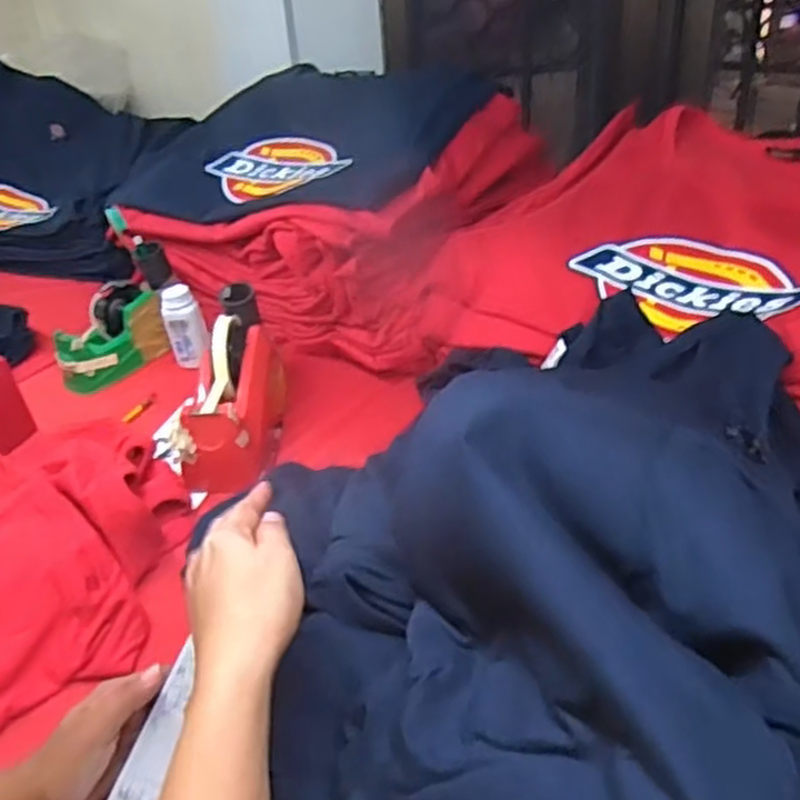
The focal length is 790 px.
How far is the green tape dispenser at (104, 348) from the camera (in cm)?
98.2
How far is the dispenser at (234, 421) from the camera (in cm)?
81.7
